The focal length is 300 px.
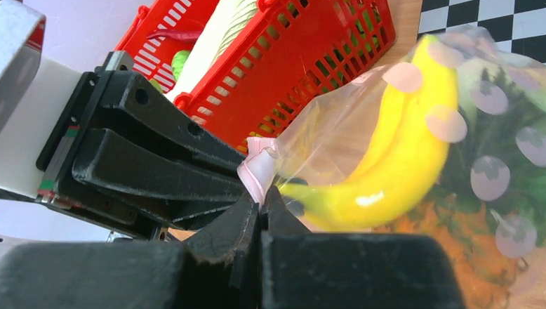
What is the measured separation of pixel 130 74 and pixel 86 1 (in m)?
0.74

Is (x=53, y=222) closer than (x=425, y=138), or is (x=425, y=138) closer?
(x=425, y=138)

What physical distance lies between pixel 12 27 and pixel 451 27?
45.5cm

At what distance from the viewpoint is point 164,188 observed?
0.470 feet

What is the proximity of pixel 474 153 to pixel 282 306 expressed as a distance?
0.610ft

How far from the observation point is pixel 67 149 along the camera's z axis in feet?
0.41

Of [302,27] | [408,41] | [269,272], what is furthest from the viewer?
[408,41]

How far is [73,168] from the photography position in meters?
0.12

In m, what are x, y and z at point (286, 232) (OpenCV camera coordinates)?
(0.004, 0.022, 0.086)

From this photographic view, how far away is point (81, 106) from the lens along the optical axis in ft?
0.44

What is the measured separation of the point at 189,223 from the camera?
0.18 m

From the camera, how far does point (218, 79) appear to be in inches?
13.70

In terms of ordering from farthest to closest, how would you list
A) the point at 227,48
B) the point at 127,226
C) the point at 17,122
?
the point at 227,48 → the point at 127,226 → the point at 17,122

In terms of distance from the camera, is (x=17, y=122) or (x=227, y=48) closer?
(x=17, y=122)

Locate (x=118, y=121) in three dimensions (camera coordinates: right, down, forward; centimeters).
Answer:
(-7.1, -1.5, 13.8)

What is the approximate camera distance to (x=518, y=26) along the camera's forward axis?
342 mm

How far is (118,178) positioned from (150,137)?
2.8 centimetres

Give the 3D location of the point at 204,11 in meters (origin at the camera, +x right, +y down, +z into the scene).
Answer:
(-0.131, -0.275, 0.575)

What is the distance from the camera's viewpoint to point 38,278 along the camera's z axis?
1.29 inches

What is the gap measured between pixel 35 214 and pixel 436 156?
0.86 meters

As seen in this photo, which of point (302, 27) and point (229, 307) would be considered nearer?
point (229, 307)

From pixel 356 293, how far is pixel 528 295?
37.5cm

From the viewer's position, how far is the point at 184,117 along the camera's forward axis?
0.513 ft
